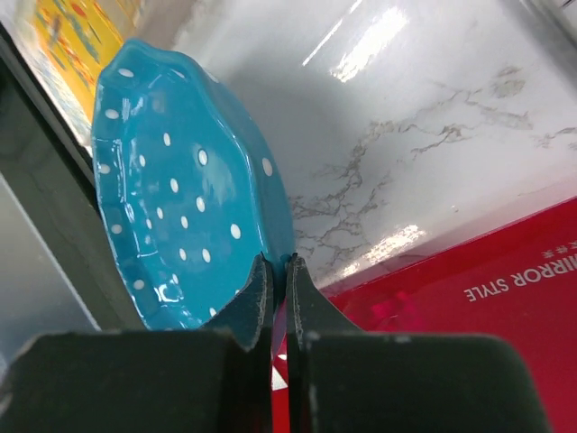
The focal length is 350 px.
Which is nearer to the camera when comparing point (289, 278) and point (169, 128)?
point (289, 278)

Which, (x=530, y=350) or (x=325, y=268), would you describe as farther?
(x=325, y=268)

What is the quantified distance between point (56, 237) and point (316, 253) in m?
0.323

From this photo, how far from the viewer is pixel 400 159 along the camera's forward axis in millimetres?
190

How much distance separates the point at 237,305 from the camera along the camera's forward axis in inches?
3.71

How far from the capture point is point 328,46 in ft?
0.631

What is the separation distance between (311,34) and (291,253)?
0.419 feet

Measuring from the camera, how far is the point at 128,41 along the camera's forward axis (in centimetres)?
17.3

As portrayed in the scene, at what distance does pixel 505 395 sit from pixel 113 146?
257 millimetres

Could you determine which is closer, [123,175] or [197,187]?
[197,187]

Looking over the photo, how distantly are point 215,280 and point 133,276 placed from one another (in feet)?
0.291

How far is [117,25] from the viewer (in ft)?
0.762

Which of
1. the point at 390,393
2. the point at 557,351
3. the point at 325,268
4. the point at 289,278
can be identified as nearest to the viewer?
the point at 390,393

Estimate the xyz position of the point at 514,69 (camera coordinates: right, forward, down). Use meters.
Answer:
(0.101, 0.155, -0.065)

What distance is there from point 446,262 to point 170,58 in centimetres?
16.4

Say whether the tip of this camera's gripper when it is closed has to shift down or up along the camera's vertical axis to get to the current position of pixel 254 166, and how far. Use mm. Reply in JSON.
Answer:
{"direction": "up", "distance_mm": 39}

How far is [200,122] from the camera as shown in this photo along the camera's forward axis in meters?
0.174

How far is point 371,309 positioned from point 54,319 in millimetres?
438

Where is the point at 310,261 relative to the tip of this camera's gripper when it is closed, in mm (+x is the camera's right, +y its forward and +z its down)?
(18, 87, 9)

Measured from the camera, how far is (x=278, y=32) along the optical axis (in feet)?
0.671

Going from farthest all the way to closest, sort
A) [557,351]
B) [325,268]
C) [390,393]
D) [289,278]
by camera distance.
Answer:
[325,268] → [557,351] → [289,278] → [390,393]

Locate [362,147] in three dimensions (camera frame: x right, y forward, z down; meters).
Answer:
(0.043, 0.198, -0.039)

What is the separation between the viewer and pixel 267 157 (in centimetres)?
14.0

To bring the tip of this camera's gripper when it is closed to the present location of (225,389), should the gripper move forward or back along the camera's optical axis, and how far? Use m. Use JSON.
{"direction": "back", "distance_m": 0.111}

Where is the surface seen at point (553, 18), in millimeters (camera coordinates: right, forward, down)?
(110, 144, -82)

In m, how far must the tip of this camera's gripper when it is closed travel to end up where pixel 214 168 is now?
0.064

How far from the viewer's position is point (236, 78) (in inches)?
8.93
